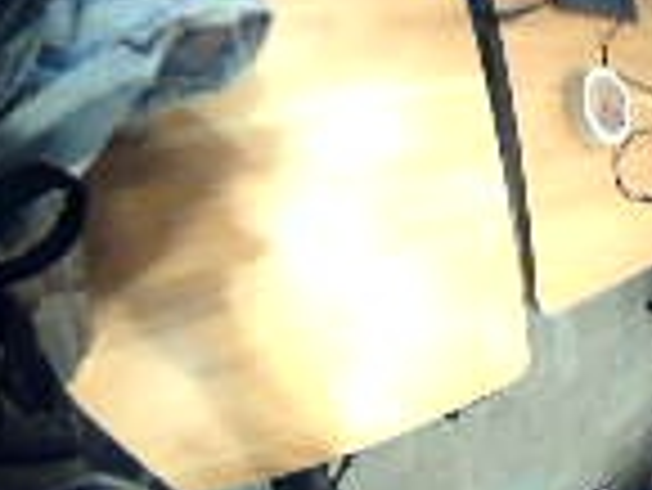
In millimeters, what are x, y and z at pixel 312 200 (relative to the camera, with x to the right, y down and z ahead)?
(-12, -37, 289)

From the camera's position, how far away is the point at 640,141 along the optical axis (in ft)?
1.215

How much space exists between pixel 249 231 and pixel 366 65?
172mm

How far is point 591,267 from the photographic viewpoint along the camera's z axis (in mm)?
384

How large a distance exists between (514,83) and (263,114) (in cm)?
28.3

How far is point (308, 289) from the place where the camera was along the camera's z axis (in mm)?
298

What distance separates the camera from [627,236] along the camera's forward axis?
388 mm

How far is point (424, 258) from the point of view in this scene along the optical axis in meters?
0.308

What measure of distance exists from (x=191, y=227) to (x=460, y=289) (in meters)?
0.250

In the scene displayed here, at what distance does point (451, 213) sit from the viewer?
307 mm

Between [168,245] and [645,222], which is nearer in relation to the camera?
[168,245]

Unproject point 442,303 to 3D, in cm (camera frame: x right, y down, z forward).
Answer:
(11.0, 5.7, 31.7)

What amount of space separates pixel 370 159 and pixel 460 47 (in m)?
0.145

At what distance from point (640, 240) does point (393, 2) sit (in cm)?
49.4

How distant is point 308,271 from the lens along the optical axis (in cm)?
29.5

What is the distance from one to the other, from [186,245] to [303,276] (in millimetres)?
100

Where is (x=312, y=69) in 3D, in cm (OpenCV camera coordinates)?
(-1.6, -14.6, 27.4)

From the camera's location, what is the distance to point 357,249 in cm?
29.8

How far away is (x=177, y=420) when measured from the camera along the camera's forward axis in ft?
0.987
